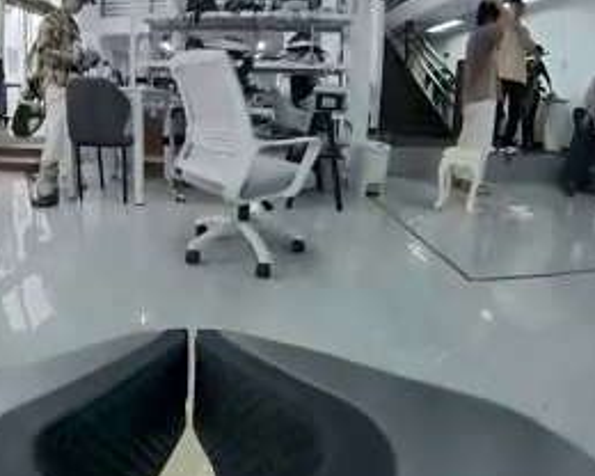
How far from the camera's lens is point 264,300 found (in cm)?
123.5

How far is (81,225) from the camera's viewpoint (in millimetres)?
1620

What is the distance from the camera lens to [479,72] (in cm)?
275.7

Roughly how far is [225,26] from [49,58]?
1605 mm

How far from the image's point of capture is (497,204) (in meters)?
2.73

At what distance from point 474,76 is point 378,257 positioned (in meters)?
2.19

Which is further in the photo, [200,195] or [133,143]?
[200,195]

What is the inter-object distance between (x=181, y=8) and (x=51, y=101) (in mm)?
1468

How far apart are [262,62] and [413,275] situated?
2.03 metres

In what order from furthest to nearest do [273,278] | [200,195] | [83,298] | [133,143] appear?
[200,195] → [133,143] → [273,278] → [83,298]

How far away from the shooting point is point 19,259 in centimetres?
117.3

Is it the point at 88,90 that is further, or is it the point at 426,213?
the point at 426,213

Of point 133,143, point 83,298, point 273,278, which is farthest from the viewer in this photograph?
point 133,143

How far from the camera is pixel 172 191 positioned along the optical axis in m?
2.38

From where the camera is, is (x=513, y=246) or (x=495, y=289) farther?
(x=513, y=246)

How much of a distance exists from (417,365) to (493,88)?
8.949ft

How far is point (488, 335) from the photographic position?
1143mm

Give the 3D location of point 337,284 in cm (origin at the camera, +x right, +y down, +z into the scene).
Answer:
(15.7, 18.2, 139.5)

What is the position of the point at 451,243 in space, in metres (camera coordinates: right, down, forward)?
(0.824, 0.046, 1.884)

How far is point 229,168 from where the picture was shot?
3.938ft

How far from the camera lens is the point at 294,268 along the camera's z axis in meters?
1.49

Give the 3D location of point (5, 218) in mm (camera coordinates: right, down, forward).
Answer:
(-1642, -45, 1525)

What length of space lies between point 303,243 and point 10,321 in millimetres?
1220
